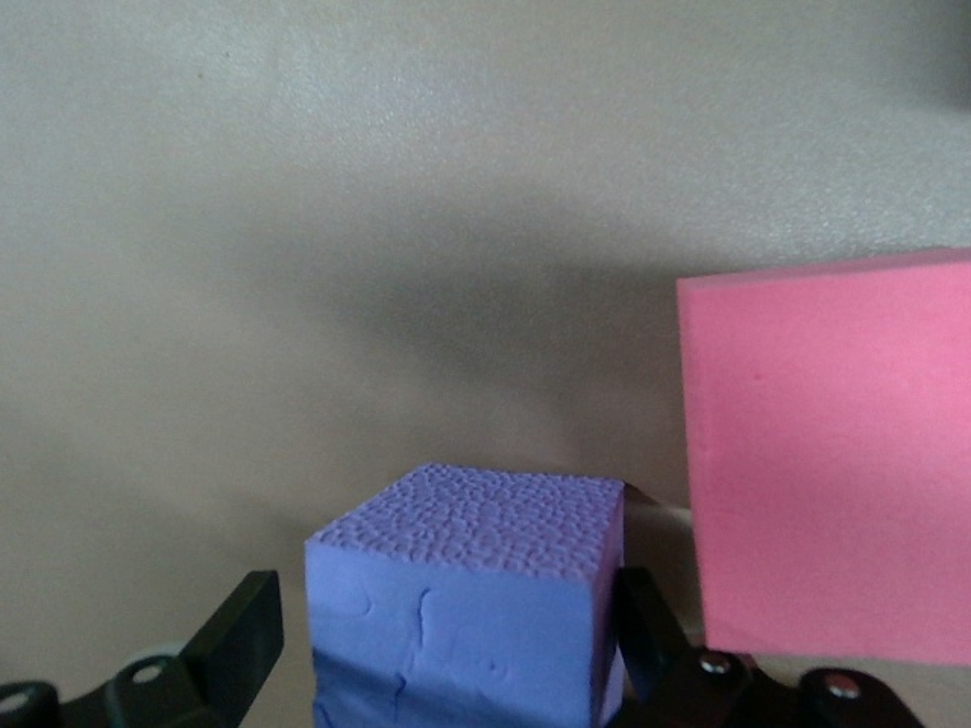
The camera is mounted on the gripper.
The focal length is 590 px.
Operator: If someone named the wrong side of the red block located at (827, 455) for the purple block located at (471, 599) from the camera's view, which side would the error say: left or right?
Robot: right
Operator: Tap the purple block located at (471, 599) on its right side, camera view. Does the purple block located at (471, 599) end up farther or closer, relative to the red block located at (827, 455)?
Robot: farther
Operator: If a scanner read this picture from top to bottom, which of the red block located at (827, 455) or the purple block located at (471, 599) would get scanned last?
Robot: the purple block
